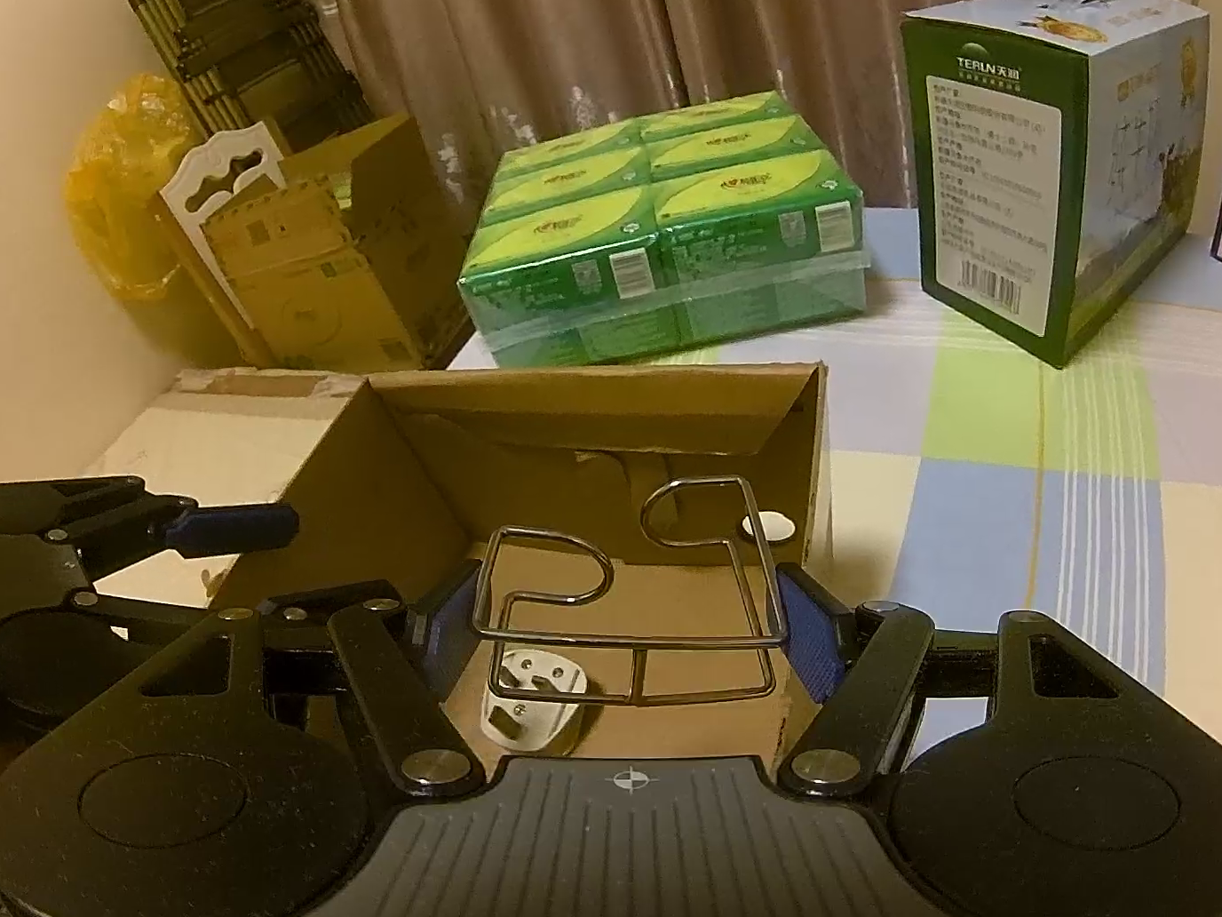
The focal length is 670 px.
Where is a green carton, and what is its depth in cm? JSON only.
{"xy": [762, 243], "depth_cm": 39.6}
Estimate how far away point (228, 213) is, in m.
1.003
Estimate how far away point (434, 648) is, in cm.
9.9
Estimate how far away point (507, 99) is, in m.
1.467
